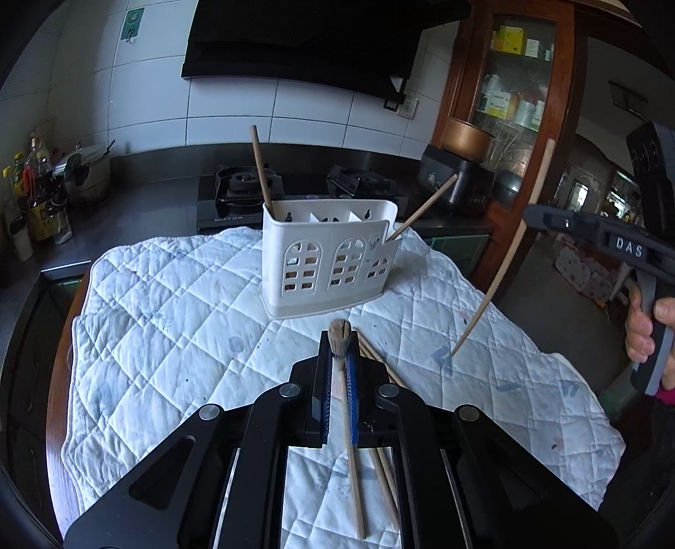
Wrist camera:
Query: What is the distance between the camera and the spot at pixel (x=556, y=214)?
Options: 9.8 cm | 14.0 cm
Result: 14.0 cm
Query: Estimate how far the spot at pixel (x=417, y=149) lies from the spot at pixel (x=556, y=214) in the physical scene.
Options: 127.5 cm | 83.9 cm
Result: 127.5 cm
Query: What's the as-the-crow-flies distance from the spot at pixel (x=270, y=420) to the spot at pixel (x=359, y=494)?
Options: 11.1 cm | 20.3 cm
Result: 20.3 cm
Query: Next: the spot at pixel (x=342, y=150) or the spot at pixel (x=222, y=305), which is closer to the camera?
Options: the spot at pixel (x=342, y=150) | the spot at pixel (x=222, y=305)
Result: the spot at pixel (x=222, y=305)
